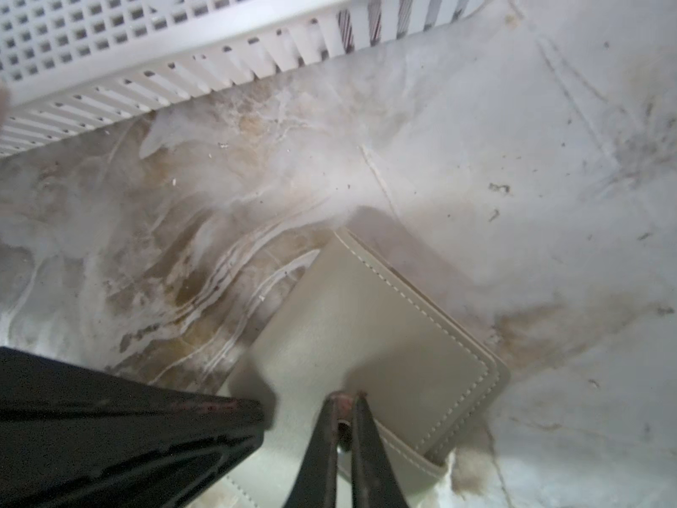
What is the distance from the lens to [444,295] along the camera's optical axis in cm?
11.0

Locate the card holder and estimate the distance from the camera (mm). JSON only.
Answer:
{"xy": [376, 343], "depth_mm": 99}

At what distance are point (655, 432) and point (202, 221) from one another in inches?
7.46

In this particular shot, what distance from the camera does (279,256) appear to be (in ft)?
0.397

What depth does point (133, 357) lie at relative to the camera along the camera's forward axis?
137 millimetres

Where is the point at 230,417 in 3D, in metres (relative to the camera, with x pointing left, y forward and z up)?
(0.036, 0.097, -0.051)

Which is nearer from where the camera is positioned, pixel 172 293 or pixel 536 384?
pixel 536 384

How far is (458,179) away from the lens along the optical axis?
107 millimetres

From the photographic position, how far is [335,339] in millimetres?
102

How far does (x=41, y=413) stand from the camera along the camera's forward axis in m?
0.073

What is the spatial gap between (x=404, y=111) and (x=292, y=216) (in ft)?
0.193

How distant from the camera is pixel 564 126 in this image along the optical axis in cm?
9.9

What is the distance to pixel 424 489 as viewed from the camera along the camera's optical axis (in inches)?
3.86

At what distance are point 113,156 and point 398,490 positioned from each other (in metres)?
0.163

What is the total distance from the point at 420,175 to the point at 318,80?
0.177ft

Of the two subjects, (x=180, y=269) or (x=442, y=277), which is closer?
(x=442, y=277)

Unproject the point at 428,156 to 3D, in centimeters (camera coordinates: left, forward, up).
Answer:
(-3.5, 10.8, 3.5)
